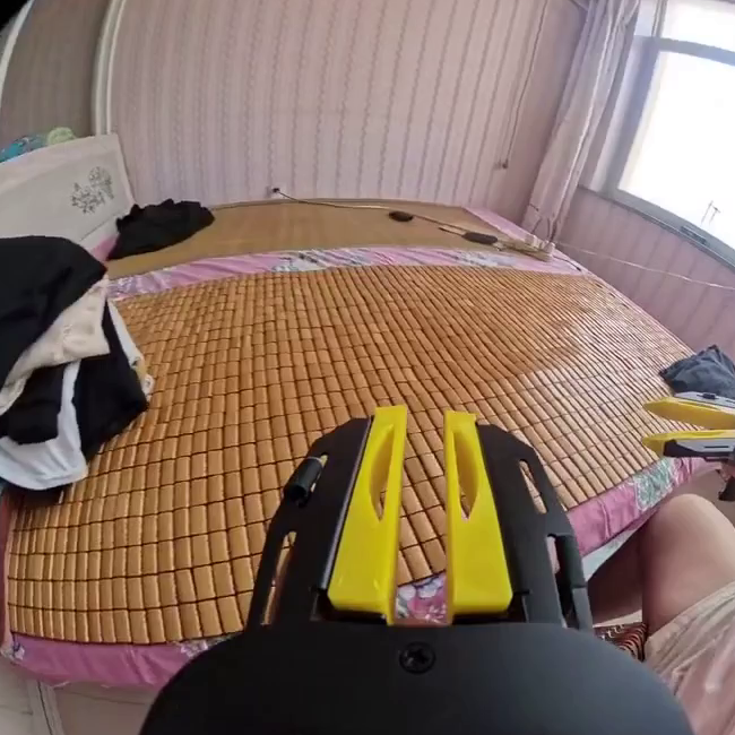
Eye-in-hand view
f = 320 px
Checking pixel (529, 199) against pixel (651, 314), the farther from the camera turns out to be pixel (529, 199).
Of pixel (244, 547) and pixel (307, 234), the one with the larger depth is pixel (307, 234).
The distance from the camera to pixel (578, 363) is 0.666 metres.
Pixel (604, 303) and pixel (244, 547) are 1.350 metres apart.
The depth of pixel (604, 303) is 1.009 metres.
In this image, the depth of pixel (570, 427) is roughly 0.495 metres.
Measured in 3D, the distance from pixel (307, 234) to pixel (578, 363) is 1.076 metres.
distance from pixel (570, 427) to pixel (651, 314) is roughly 1.631 metres
